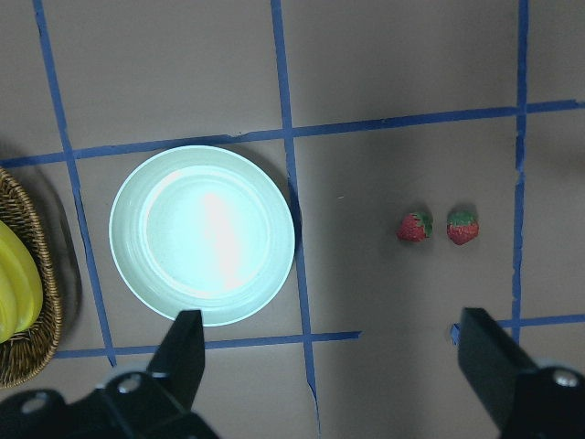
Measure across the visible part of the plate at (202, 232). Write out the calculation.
Physical size ≈ 19.3 cm
Edge pixels: (111, 216), (293, 253)
Apparent size = sqrt((293 - 111)^2 + (253 - 216)^2) = 186 px
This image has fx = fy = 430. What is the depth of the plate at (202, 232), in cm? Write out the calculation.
Distance from the camera = focal length * physical size / apparent size = 430 * 19.3 / 186 = 44.6 cm
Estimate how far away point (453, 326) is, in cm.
48.5
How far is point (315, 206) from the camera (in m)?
0.459
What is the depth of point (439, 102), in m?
0.430
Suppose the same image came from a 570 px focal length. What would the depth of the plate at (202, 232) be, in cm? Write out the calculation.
Distance from the camera = focal length * physical size / apparent size = 570 * 19.3 / 186 = 59.1 cm
